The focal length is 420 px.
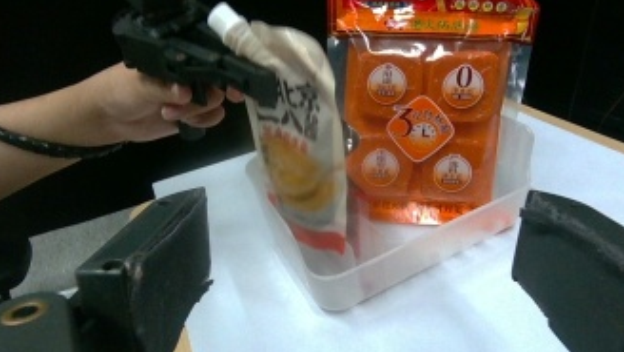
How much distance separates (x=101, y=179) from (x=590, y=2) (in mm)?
1705

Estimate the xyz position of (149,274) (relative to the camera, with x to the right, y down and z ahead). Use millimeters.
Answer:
(-24, 15, 61)

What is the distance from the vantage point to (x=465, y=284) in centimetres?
34.1

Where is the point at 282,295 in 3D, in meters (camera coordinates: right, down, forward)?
(-0.026, 0.106, 0.362)

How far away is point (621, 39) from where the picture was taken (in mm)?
1279

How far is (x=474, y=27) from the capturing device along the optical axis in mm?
365

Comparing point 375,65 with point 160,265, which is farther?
point 375,65

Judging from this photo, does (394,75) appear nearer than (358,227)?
No

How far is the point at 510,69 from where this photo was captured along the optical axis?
36.9 centimetres

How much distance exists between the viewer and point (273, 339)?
12.78 inches

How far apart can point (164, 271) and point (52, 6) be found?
3.801 feet

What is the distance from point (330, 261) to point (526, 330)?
15.3 centimetres

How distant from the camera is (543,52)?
1425 millimetres

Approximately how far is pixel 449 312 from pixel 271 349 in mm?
143

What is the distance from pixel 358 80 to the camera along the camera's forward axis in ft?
1.29

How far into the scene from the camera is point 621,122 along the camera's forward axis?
1.40 metres

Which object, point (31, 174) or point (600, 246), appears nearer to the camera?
point (600, 246)

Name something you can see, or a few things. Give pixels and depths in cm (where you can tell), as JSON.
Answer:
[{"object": "clear tub", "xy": [451, 244]}, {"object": "spout pouch", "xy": [299, 139], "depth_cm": 27.6}]
